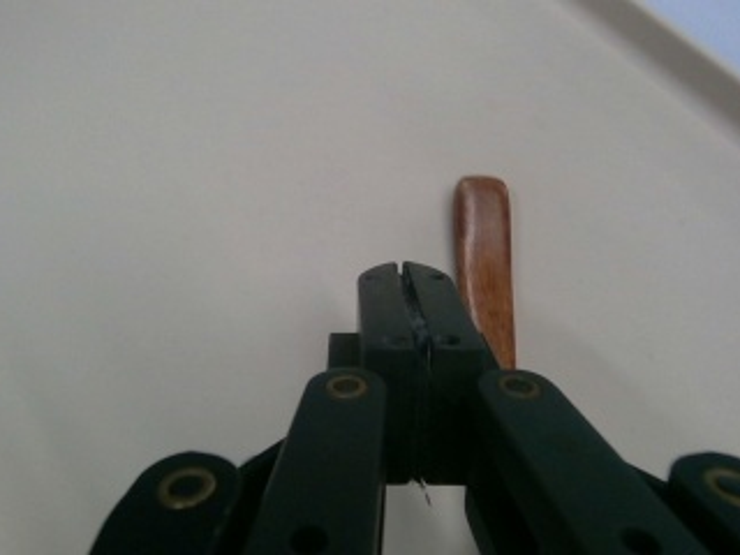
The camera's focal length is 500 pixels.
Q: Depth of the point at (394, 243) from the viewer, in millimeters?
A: 154 mm.
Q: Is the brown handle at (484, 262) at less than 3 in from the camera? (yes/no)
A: No
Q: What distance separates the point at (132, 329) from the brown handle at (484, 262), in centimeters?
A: They're about 10.7 cm apart.
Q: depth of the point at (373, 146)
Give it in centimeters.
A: Depth: 16.6 cm.
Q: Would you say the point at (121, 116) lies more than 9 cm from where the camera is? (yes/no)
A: Yes
